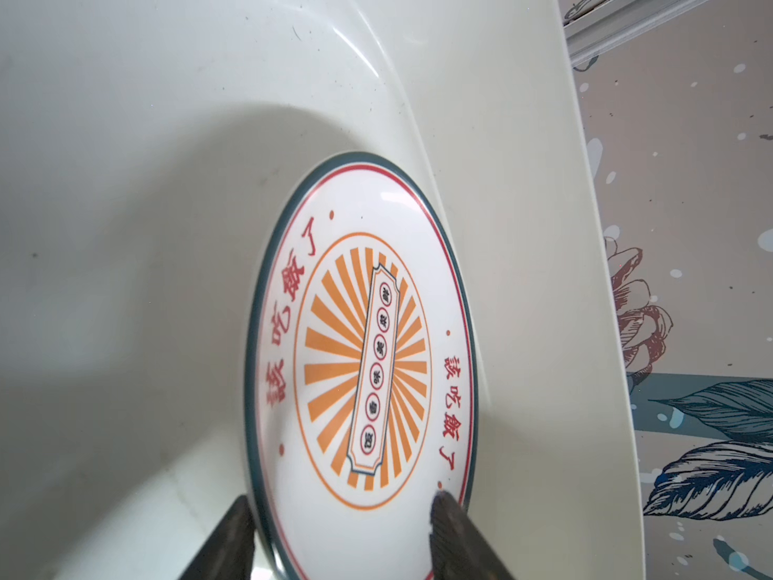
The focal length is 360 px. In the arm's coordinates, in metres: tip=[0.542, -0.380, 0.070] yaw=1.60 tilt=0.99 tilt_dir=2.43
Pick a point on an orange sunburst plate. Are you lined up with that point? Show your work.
Orange sunburst plate: at (353, 354)
Spot straight below the gripper: (287, 495)
Error right in the image: about 0.034 m
Error up in the image: about 0.042 m
Image right, in the arm's axes = (cos(yaw), sin(yaw)) = (cos(1.60), sin(1.60)) = (-0.029, 1.000)
Image up, in the arm's axes = (-sin(yaw), cos(yaw)) = (-1.000, -0.029)
Move = error right * image right + error up * image up = 0.034 * (-0.029, 1.000) + 0.042 * (-1.000, -0.029) = (-0.043, 0.033) m
Goal = tip + move = (0.542, -0.380) + (-0.043, 0.033) = (0.499, -0.347) m
Length of the move = sqrt((-0.043)^2 + 0.033^2) = 0.054 m
Lined up (within 0.02 m)? 0.054 >= 0.02, so no
